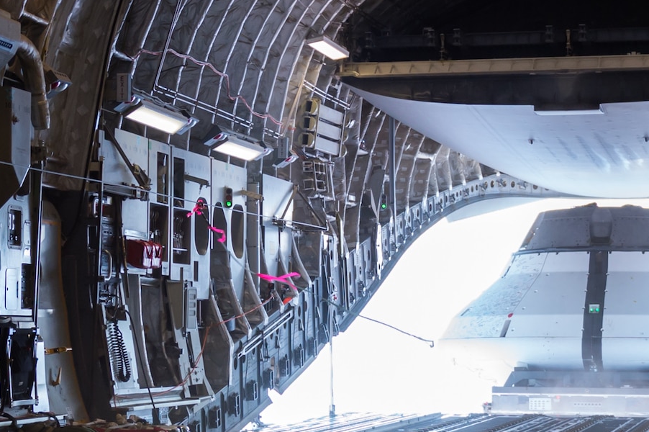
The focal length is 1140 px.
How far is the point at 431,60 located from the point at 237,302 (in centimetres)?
631

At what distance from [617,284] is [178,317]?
12.6m

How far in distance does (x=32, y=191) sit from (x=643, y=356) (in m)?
15.3

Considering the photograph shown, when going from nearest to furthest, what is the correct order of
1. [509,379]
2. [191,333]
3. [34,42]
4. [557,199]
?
[34,42] → [191,333] → [509,379] → [557,199]

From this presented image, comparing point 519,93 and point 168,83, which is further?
point 519,93

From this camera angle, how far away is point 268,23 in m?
17.8

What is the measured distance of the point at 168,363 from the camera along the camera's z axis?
581 inches

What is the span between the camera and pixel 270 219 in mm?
18403

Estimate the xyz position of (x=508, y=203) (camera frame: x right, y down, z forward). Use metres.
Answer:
(5.37, -0.36, 33.40)

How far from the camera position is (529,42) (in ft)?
67.3

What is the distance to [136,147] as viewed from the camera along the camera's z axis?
14.2 metres

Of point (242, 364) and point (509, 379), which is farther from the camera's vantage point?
point (509, 379)

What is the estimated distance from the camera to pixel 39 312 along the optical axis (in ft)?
41.0

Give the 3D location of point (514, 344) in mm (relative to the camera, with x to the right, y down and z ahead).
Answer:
(4120, 2798, 24717)

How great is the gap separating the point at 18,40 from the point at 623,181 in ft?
60.1

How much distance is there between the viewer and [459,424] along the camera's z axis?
647 inches

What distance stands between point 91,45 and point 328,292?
321 inches

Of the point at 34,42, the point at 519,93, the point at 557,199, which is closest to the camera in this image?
the point at 34,42

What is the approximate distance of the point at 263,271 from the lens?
17976mm

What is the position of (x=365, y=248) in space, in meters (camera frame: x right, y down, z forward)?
(0.86, 0.69, 23.64)

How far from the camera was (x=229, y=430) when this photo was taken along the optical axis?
16.0 m

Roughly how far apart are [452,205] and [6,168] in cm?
2046

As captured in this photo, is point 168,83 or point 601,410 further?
point 601,410
